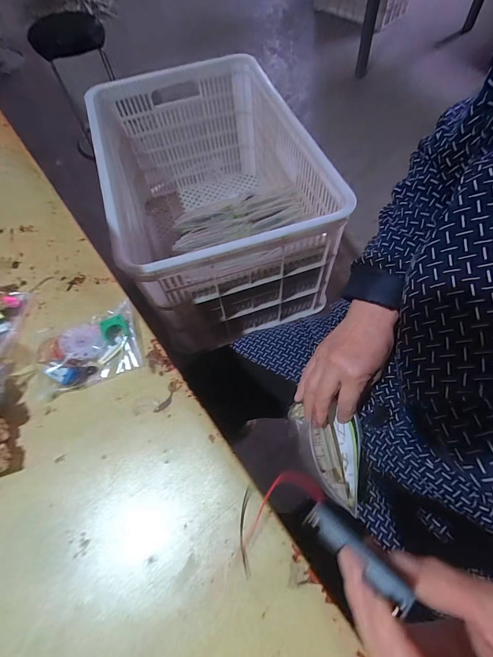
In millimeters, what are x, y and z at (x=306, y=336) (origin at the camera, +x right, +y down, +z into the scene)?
(98, 14, 489)

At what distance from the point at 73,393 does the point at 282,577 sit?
240 mm

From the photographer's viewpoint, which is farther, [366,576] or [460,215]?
[460,215]

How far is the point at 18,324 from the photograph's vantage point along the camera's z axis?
344 millimetres

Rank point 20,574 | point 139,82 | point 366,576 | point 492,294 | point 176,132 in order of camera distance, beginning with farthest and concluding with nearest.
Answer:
1. point 176,132
2. point 139,82
3. point 20,574
4. point 492,294
5. point 366,576

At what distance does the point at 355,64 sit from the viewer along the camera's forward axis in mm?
2013

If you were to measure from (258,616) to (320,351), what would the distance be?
0.241 meters

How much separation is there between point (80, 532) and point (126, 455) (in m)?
0.064

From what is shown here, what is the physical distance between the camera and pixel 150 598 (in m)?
0.224

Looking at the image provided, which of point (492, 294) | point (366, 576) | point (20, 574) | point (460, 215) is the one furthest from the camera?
point (20, 574)

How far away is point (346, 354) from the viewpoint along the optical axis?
1.074ft

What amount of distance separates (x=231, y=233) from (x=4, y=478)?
55.4 centimetres

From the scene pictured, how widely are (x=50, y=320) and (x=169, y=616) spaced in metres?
0.294

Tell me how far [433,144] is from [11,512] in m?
0.541

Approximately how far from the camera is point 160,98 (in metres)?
0.813

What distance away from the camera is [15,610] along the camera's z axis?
0.230m

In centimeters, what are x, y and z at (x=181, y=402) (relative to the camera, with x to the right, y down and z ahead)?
(-5.9, 7.0, 29.0)

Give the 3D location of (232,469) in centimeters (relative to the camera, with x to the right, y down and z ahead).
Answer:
(-1.1, 12.0, 25.9)

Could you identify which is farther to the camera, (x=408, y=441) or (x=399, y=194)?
(x=399, y=194)

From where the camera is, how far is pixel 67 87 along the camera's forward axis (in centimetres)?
154.3

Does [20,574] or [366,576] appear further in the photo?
[20,574]

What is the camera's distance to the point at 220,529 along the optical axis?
240mm

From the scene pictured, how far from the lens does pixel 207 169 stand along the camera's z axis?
1.016m
